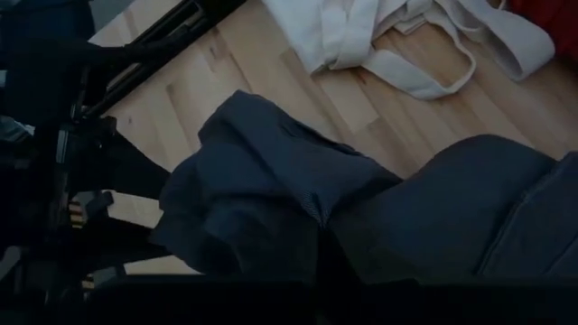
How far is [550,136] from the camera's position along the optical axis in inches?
12.87

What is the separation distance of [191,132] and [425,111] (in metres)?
0.364

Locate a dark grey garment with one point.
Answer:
[298, 217]

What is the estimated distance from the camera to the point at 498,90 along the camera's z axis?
353mm

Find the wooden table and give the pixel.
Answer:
(270,62)

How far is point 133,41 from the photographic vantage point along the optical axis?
0.556m

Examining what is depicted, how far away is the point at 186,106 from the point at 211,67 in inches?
3.24

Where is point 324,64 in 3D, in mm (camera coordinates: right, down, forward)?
(51, -140, 410)

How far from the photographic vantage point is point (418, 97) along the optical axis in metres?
0.379

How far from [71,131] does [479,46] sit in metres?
0.437

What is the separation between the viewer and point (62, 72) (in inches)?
5.23

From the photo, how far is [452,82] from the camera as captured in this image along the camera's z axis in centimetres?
37.0

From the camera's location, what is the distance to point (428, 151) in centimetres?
36.6

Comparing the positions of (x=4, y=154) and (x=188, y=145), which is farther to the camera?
(x=188, y=145)

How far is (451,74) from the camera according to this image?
14.69 inches

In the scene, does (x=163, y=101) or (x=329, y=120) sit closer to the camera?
(x=329, y=120)

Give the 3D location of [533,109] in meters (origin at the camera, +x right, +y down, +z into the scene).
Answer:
(0.286, -0.064, 0.337)

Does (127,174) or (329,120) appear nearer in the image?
(127,174)

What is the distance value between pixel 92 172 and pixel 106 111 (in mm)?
485
